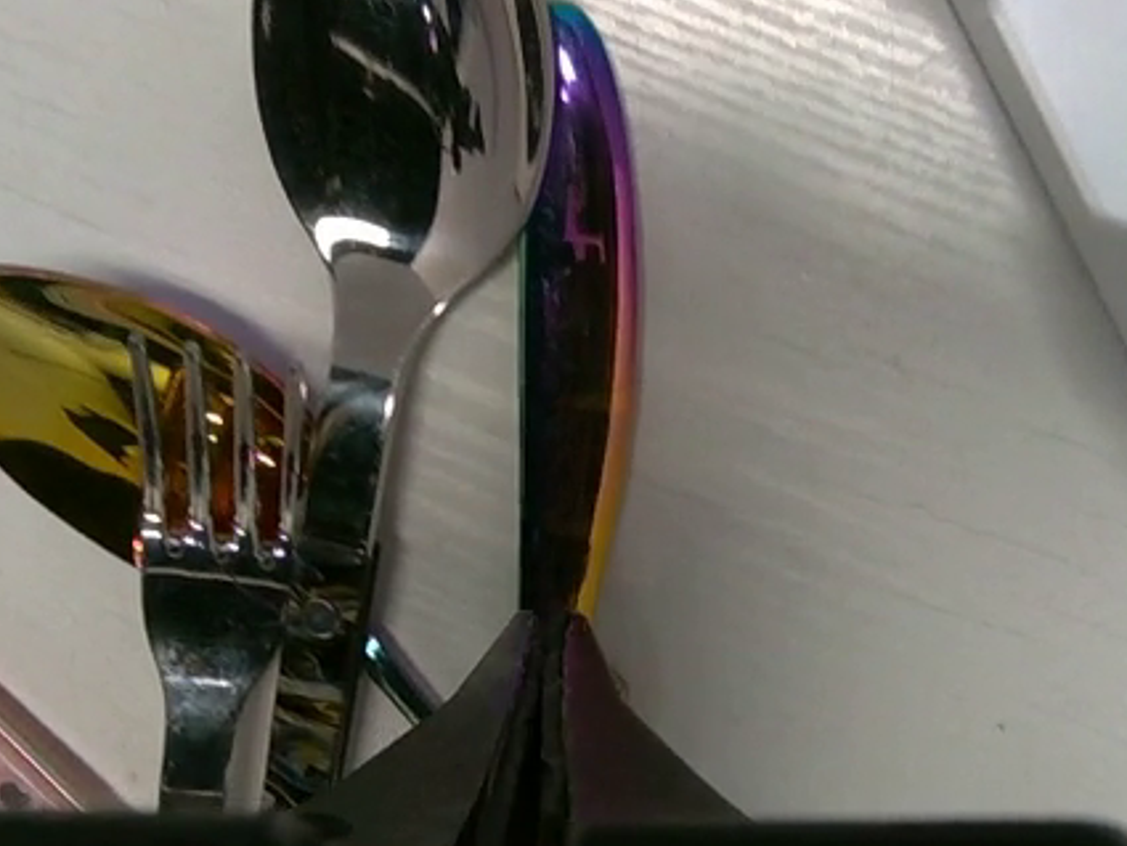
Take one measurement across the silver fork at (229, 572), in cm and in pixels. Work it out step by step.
Real size ≈ 2.3 cm
Edges: (141, 572), (293, 572)
Size in pixels = 293 − 141 = 152 px
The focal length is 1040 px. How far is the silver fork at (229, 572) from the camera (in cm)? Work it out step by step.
Distance = focal length × real size ÷ size in pixels = 1040 × 2.3 ÷ 152 = 15.7 cm
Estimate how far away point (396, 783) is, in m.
0.085
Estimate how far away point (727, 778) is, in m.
0.179
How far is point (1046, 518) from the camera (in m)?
0.157
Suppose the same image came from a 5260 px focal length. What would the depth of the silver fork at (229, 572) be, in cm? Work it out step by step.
Distance = focal length × real size ÷ size in pixels = 5260 × 2.3 ÷ 152 = 79.6 cm
